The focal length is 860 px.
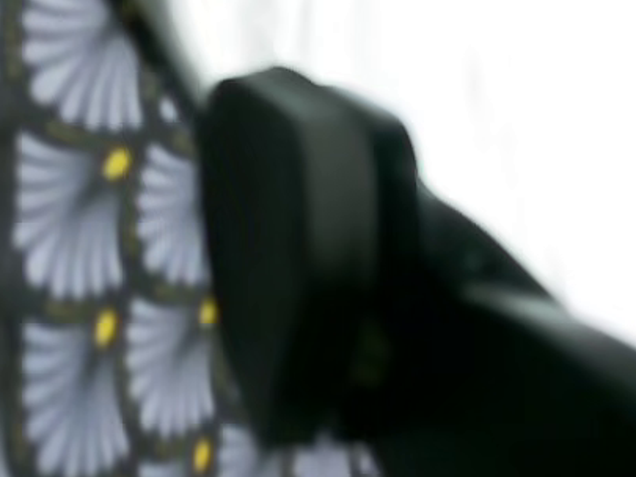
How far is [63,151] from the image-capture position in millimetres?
134

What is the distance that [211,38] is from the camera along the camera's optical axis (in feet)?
0.516

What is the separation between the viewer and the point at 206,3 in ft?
0.511

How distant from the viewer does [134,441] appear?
15.1cm

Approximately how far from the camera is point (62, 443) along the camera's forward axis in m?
0.137

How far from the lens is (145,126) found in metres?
0.149

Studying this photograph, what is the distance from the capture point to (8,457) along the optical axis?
128 millimetres

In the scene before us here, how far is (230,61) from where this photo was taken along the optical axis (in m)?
0.162

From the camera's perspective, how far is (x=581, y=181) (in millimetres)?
331

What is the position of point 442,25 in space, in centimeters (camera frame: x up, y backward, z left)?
(5.7, -23.6, -3.1)
